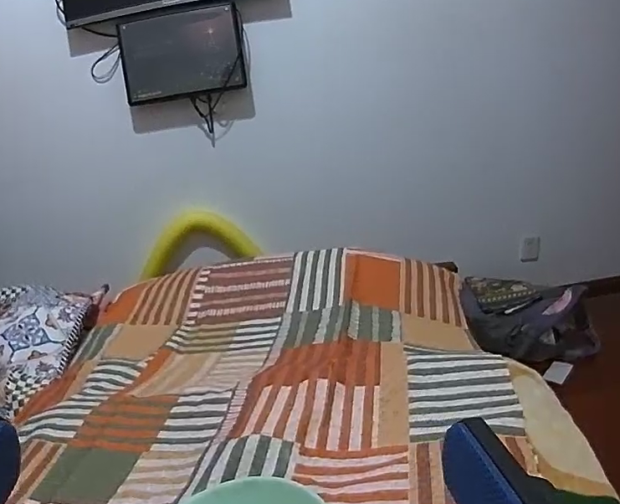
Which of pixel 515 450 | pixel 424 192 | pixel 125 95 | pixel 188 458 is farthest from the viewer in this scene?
pixel 424 192

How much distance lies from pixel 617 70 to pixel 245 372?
1.949 m

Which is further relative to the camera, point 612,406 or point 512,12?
point 512,12

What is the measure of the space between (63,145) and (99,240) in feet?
1.225

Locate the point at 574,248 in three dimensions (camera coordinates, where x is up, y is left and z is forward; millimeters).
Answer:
(30, -1117, 1976)

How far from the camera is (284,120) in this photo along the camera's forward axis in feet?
5.610

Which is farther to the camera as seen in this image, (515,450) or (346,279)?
(346,279)

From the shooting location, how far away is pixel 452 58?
170.2 cm

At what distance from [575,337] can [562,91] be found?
91.4 cm

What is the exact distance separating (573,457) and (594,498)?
0.061m

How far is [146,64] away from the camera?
1529mm

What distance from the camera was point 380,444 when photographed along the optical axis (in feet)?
1.683

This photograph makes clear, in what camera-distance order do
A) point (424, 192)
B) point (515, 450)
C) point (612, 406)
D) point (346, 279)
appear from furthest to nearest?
point (424, 192) > point (612, 406) > point (346, 279) > point (515, 450)

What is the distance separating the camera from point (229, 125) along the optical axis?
1696mm

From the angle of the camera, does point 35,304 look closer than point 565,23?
Yes

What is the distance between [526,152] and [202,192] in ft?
3.992

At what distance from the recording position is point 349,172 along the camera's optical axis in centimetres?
178.7

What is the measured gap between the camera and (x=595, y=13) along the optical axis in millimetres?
1692

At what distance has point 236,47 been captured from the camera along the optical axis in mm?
1547

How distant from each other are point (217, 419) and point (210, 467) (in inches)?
4.27

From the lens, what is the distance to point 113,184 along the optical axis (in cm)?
171.0

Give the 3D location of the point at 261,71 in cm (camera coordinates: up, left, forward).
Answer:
(60.3, 14.8, 165.4)

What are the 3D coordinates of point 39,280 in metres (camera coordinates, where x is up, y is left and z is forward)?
(-0.102, 1.021, 1.775)
